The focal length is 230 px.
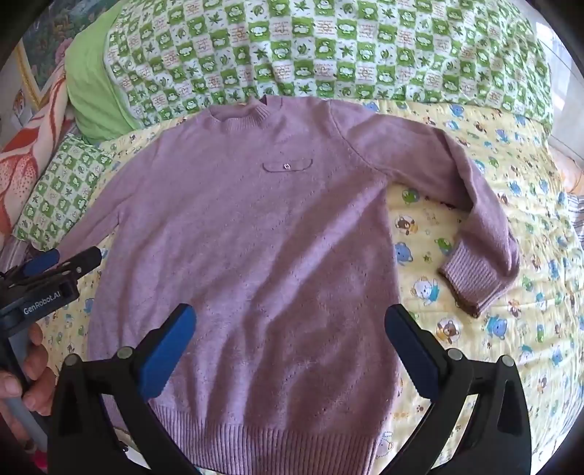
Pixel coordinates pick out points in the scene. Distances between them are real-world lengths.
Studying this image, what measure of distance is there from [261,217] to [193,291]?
13.6 centimetres

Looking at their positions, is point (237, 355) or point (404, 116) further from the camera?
point (404, 116)

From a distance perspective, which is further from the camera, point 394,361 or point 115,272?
point 115,272

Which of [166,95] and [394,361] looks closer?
[394,361]

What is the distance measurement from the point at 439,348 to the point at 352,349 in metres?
0.146

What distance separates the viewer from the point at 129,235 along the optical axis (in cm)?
32.7

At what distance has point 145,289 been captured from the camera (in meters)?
0.267

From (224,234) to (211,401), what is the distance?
0.712ft

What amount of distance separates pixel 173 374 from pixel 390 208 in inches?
14.09

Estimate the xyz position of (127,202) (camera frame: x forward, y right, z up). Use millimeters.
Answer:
(361, -325, 78)

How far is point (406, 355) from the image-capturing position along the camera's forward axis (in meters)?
0.080

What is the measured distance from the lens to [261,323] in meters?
0.245

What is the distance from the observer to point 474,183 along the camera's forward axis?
8.19 inches

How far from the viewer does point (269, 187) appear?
1.069 ft

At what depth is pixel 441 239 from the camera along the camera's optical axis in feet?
0.803

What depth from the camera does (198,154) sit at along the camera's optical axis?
1.215 ft

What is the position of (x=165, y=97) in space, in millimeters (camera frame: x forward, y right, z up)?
(402, -304, 350)
